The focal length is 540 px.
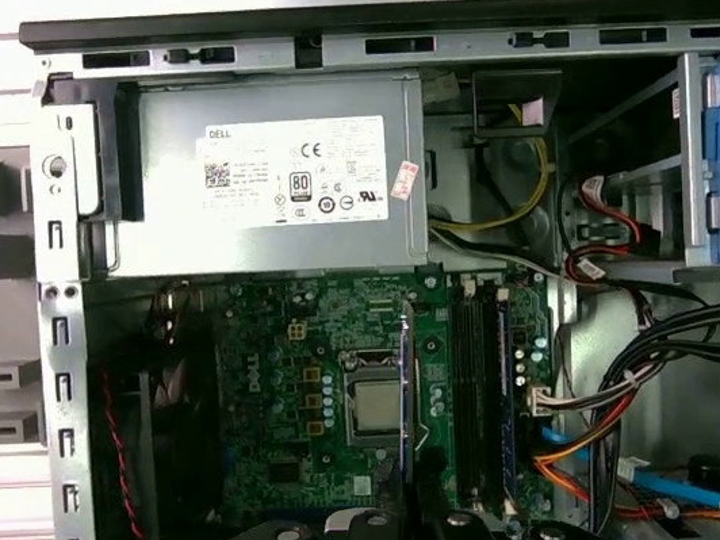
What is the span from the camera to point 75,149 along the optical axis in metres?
0.21

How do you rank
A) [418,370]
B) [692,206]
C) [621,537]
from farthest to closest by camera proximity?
[418,370] → [621,537] → [692,206]

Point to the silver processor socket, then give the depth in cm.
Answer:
(376, 406), 35.9 cm

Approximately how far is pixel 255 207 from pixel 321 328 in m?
0.16

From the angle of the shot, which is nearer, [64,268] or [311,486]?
[64,268]

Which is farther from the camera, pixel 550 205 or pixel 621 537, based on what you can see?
pixel 550 205

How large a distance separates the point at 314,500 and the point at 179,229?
0.759ft

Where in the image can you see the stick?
(406, 375)

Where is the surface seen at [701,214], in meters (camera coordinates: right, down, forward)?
(0.137, -0.022, 0.209)

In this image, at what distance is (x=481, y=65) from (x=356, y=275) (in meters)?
0.18

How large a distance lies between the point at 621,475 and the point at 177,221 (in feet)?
0.98

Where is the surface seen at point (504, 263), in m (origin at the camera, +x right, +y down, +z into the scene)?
(0.099, -0.005, 0.363)

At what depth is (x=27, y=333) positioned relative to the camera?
38.0 centimetres

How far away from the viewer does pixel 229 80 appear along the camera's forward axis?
219 millimetres

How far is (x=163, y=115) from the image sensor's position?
0.22 m

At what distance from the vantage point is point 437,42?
0.21m

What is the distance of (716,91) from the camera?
0.683 feet

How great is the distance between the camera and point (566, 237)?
1.176 feet

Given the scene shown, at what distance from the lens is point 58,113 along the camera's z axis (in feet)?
0.69
